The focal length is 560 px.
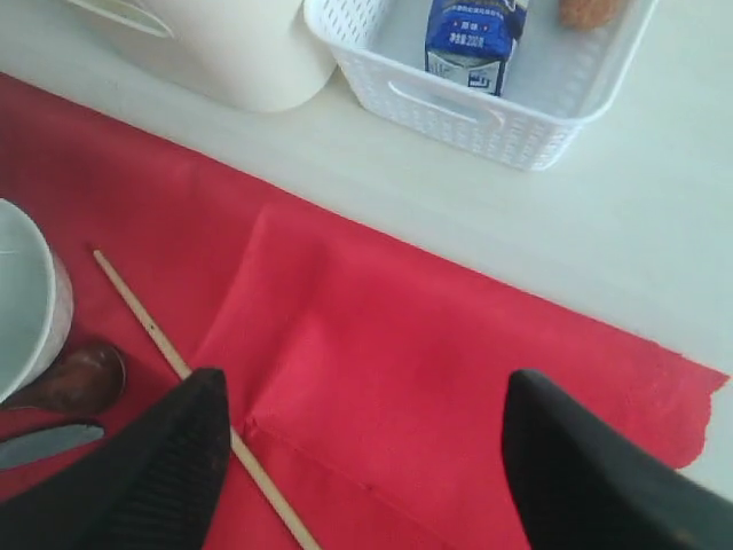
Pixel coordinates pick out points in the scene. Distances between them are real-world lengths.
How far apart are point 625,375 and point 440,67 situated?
0.189 metres

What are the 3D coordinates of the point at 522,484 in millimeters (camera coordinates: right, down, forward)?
(30, 44, 108)

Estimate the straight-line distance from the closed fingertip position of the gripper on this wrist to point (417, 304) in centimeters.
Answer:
19.5

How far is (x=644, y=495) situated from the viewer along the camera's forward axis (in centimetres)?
7.3

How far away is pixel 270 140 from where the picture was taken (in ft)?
1.164

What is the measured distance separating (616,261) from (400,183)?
0.418 feet

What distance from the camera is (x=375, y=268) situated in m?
0.319

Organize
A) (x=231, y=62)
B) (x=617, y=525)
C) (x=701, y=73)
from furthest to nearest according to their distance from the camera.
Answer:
1. (x=701, y=73)
2. (x=231, y=62)
3. (x=617, y=525)

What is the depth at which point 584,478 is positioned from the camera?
3.27 inches

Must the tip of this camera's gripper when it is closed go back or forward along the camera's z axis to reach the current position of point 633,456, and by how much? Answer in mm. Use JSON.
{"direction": "back", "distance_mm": 36}

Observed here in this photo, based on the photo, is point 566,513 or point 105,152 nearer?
point 566,513

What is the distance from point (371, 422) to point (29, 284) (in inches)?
8.82

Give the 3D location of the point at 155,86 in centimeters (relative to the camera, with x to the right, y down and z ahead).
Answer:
(-13.8, -11.0, 37.6)

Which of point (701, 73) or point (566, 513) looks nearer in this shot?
point (566, 513)

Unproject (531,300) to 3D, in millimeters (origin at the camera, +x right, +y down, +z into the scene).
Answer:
(90, 26, 304)

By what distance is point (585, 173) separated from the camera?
0.321m

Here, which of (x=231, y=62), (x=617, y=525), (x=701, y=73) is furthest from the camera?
(x=701, y=73)

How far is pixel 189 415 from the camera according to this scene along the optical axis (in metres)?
0.095

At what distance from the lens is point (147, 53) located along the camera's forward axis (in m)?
0.330

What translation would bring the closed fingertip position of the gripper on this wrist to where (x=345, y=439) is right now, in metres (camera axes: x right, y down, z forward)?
(-0.012, 0.067, 0.186)

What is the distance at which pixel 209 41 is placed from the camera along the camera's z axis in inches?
10.55

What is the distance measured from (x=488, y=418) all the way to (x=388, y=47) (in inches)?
8.88

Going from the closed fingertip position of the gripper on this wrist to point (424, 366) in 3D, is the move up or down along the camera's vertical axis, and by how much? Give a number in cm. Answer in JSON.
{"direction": "down", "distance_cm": 2.8}

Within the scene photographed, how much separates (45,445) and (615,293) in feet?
1.093

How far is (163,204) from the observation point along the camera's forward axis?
349 mm

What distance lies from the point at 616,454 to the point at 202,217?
29.6 cm
